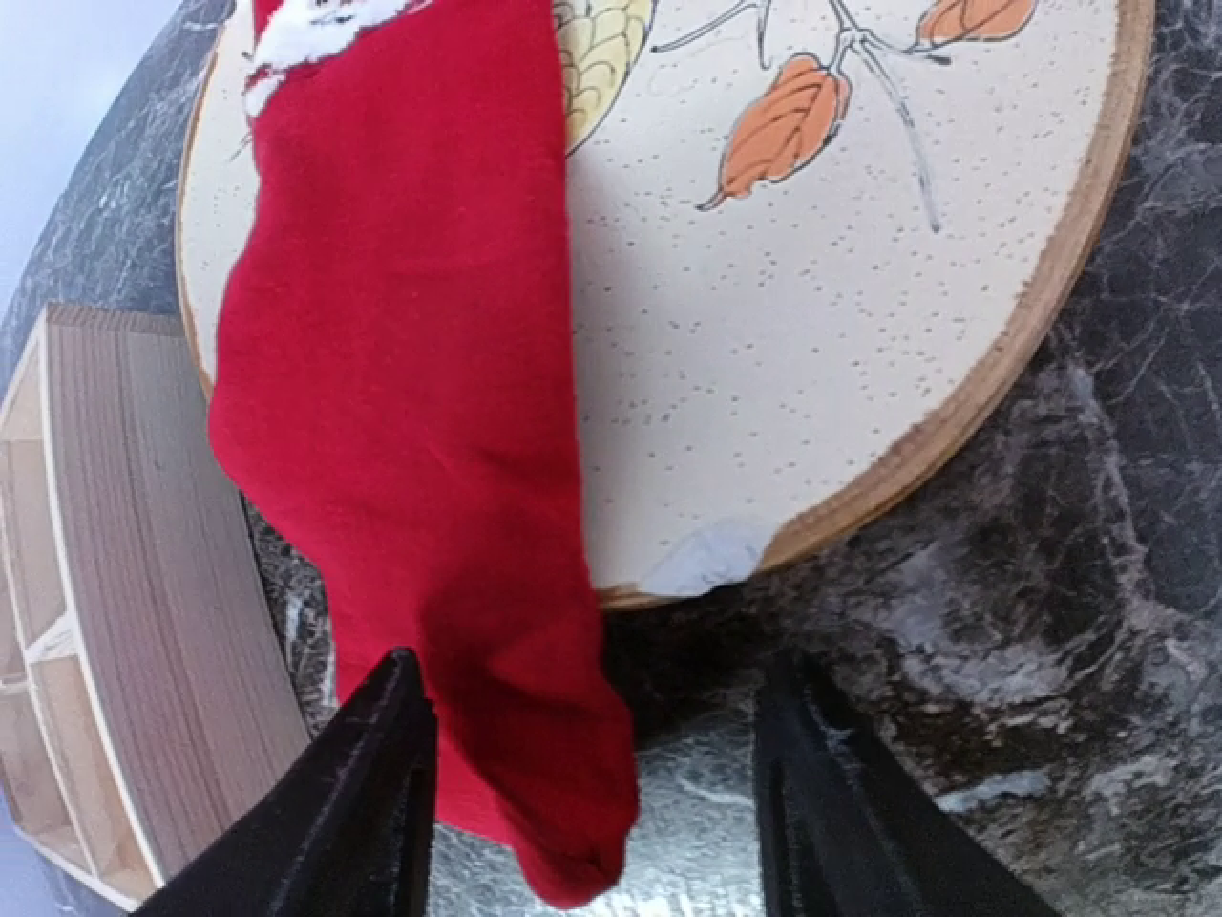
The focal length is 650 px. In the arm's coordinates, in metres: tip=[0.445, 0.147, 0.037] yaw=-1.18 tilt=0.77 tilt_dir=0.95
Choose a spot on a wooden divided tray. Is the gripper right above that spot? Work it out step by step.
Wooden divided tray: pixel (149, 721)
Going straight down, the gripper lands at: (607, 689)
Gap right in the image ≈ -0.106 m
Gap up in the image ≈ -0.028 m
Image right, in the arm's axes = (cos(yaw), sin(yaw)) = (cos(-1.18), sin(-1.18)) = (0.381, -0.925)
Image up, in the arm's axes = (-sin(yaw), cos(yaw)) = (0.925, 0.381)
Move = gap right × image right + gap up × image up = -0.106 × (0.381, -0.925) + (-0.028) × (0.925, 0.381) = (-0.066, 0.087) m
Goal = tip + move = (0.445, 0.147) + (-0.066, 0.087) = (0.379, 0.234) m
Length of the move = √((-0.066)² + 0.087²) = 0.109 m
Lined up (within 0.02 m)? 0.109 ≥ 0.02, so no
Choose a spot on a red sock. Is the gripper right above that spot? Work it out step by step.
Red sock: pixel (396, 415)
Going straight down, the gripper lands at: (607, 689)
Gap right in the image ≈ -0.031 m
Gap up in the image ≈ 0.037 m
Image right, in the arm's axes = (cos(yaw), sin(yaw)) = (cos(-1.18), sin(-1.18)) = (0.381, -0.925)
Image up, in the arm's axes = (-sin(yaw), cos(yaw)) = (0.925, 0.381)
Move = gap right × image right + gap up × image up = -0.031 × (0.381, -0.925) + 0.037 × (0.925, 0.381) = (0.022, 0.043) m
Goal = tip + move = (0.445, 0.147) + (0.022, 0.043) = (0.467, 0.190) m
Length of the move = √(0.022² + 0.043²) = 0.048 m
Lined up (within 0.02 m)? 0.048 ≥ 0.02, so no
